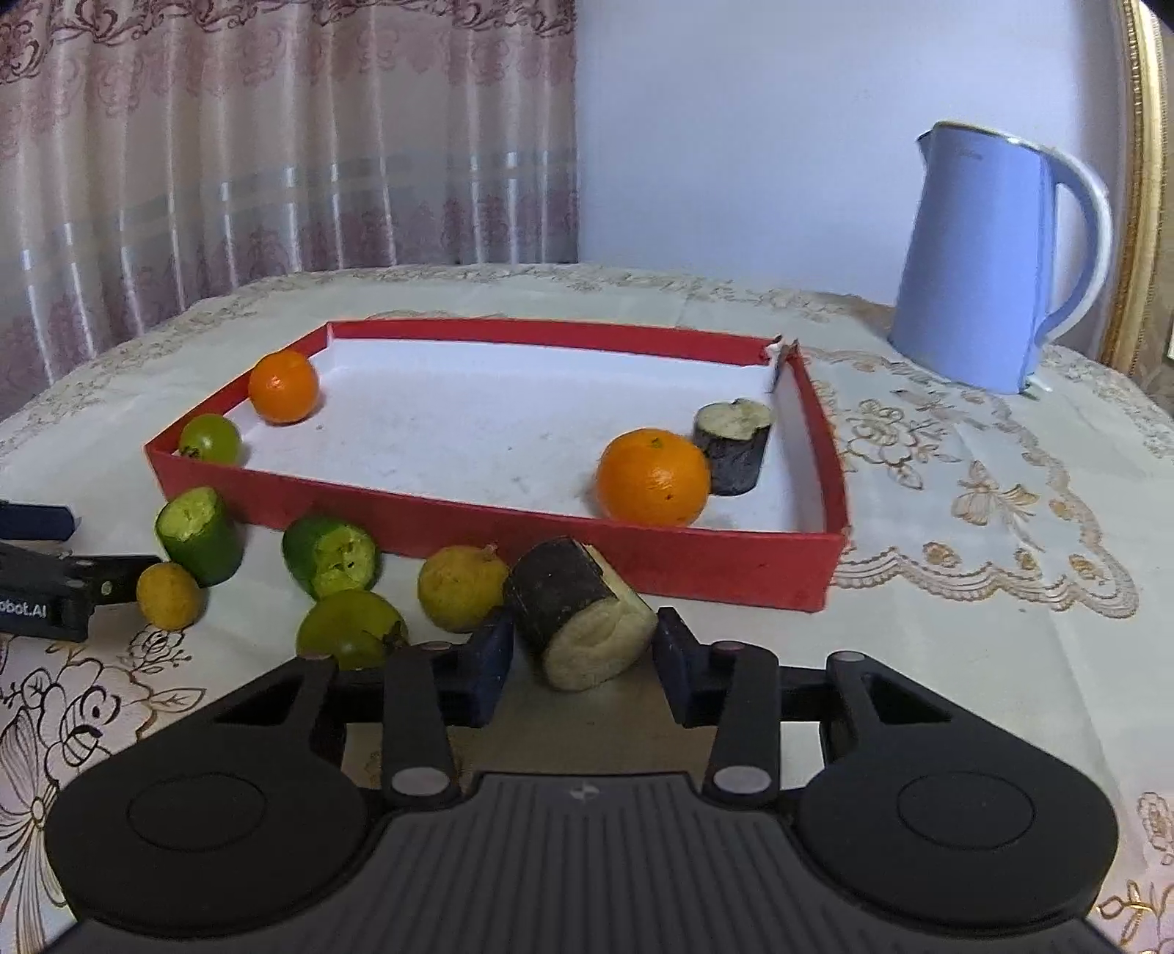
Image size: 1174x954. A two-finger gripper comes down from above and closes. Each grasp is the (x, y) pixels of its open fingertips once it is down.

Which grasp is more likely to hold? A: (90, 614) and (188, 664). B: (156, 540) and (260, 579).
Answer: B

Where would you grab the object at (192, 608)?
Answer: [[128, 591], [271, 554]]

